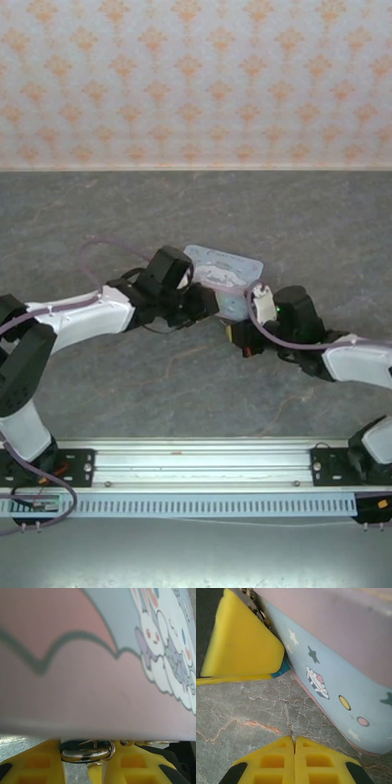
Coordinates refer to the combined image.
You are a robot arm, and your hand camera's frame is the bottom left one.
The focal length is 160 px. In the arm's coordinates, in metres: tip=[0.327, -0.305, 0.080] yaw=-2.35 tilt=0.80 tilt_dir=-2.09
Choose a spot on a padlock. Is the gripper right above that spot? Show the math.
Padlock: at (86, 752)
Where the gripper would land: (30, 712)
Error right in the image: about -0.018 m, ignoring height (the point only appears right of the landing spot because of the viewpoint)
Error up in the image: about 0.015 m, ignoring height (the point only appears below the landing spot because of the viewpoint)
Image right, in the arm's axes = (cos(yaw), sin(yaw)) = (cos(-2.35), sin(-2.35)) = (-0.703, -0.711)
Image up, in the arm's axes = (-sin(yaw), cos(yaw)) = (0.711, -0.703)
Move = error right * image right + error up * image up = -0.018 * (-0.703, -0.711) + 0.015 * (0.711, -0.703) = (0.023, 0.002) m
Goal = tip + move = (0.327, -0.305) + (0.023, 0.002) = (0.350, -0.303) m
Length of the move = sqrt(0.023^2 + 0.002^2) = 0.023 m
Lined up (within 0.02 m)? 0.023 >= 0.02, so no
